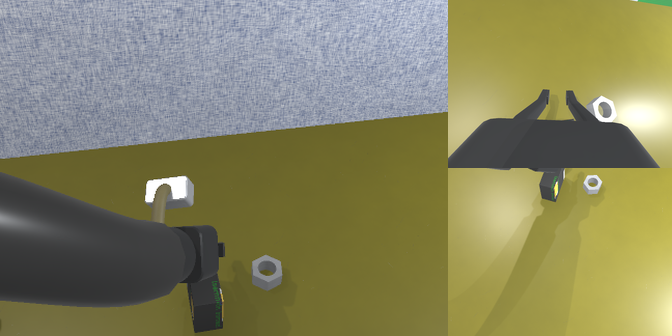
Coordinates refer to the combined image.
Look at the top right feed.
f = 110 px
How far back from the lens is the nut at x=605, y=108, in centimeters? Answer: I'd say 17.7 centimeters.
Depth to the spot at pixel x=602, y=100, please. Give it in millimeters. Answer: That's 167 millimeters.
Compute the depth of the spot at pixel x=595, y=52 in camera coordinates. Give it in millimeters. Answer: 228 millimeters or so.
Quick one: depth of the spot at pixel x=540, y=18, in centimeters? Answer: Approximately 21.6 centimeters.
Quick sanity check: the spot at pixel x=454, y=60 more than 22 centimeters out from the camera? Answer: No
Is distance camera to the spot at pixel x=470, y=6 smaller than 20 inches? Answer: Yes
